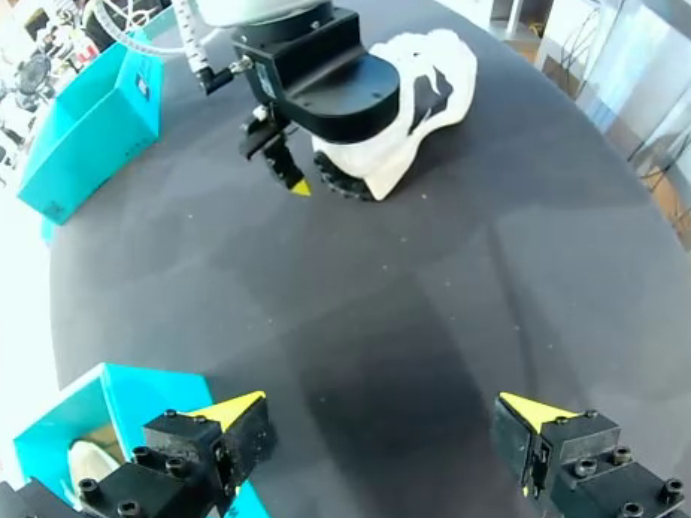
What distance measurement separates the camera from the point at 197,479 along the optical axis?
0.056 meters

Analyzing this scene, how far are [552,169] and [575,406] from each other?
0.948ft

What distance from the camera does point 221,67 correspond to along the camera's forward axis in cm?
51.3

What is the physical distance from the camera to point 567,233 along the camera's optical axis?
298mm

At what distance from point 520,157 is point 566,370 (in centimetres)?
26.3

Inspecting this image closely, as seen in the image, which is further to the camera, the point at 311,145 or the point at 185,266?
the point at 311,145

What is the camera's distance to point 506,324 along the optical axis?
0.276 meters

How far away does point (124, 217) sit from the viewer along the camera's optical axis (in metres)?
0.408

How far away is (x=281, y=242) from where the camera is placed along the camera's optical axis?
0.344 m

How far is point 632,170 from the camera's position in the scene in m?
0.313

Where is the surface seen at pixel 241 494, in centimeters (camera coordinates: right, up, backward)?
(-10.8, -22.0, -22.8)

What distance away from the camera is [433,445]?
24.7cm

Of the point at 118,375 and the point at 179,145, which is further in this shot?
the point at 179,145

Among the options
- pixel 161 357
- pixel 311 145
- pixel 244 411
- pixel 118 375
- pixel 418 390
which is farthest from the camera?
pixel 311 145

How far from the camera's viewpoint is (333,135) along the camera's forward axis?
0.186 m

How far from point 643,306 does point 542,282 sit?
0.157 m

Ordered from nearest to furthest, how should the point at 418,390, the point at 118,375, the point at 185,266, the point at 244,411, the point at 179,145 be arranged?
the point at 244,411
the point at 118,375
the point at 418,390
the point at 185,266
the point at 179,145

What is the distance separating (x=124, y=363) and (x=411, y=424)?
0.358m

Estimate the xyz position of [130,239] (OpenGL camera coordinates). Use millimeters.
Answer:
(-320, 33, -389)

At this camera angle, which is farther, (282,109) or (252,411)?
(282,109)

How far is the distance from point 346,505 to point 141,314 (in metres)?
0.328

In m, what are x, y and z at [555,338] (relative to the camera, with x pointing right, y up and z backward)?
(0.212, -0.079, -0.262)

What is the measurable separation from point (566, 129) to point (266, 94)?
1.352ft
